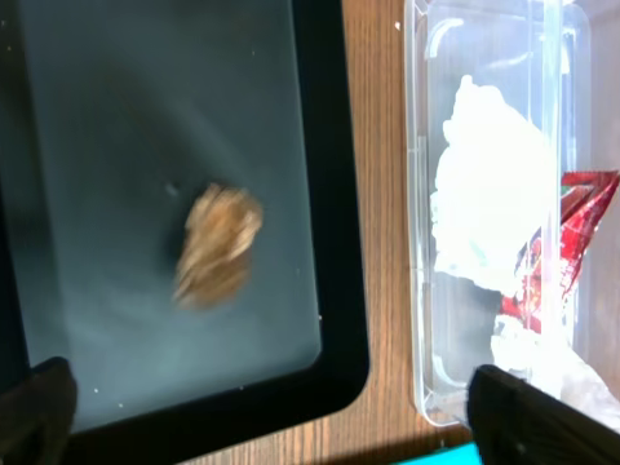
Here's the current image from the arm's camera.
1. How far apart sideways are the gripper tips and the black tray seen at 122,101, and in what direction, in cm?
8.0 centimetres left.
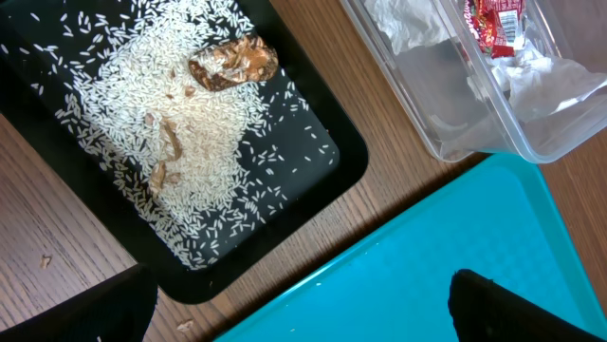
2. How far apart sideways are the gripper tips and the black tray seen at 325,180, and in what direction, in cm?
1.9 centimetres right.
